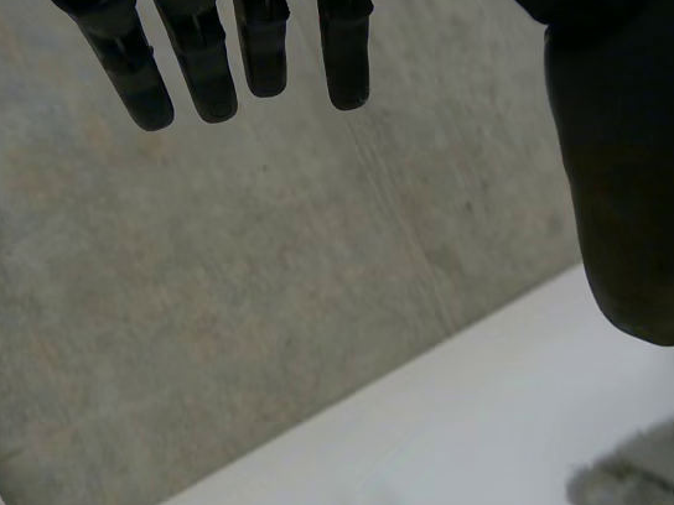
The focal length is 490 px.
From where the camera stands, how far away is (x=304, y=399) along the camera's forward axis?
0.630 metres

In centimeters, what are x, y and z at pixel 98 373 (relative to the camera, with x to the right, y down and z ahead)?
(-28.3, 14.4, 58.8)

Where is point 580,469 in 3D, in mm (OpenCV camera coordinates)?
(169, 151, 330)

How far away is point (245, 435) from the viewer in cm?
61.5

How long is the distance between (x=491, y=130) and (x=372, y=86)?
184mm

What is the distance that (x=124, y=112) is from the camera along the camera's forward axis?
1.978 feet

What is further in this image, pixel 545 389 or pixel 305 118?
pixel 305 118

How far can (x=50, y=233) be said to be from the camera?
583 mm

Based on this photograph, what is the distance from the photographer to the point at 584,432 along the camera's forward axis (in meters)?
0.362

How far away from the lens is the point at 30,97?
584 millimetres

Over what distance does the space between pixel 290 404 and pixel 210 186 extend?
0.970 feet

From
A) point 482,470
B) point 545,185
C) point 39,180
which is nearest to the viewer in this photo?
point 482,470

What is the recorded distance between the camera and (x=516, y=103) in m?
0.699

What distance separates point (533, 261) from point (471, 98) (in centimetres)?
25.3

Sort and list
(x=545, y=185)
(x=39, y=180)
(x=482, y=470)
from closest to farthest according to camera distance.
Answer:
(x=482, y=470), (x=39, y=180), (x=545, y=185)

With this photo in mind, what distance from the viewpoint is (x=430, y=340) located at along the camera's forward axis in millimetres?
662

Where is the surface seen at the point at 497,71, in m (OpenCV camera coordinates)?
(0.234, -0.265, 0.696)

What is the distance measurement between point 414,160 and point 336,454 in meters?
0.391

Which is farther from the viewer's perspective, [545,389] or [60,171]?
[60,171]

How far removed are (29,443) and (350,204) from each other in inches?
18.68

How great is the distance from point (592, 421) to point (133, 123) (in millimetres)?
585

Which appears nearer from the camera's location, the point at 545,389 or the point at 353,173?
the point at 545,389

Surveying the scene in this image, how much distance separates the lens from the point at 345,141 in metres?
0.651
